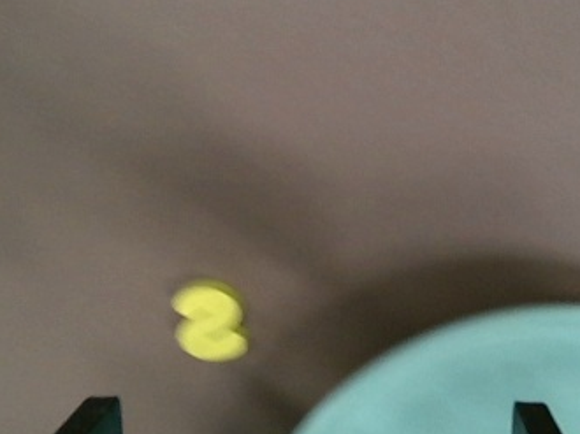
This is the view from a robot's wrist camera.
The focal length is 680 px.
Input: More than 530 millimeters between the camera and point <510, 292>?
Output: No.
Input: Tell me how far it is between point <176, 266> and point <529, 143>. (Unit: millimeters) Just the number.
Output: 119
Input: What is the distance between point <278, 41> and point <246, 120>, measured point to point (millimeters)? Just the number.
Output: 26
Input: Camera distance of point <176, 266> (millimeters)? Just the number.
Output: 227
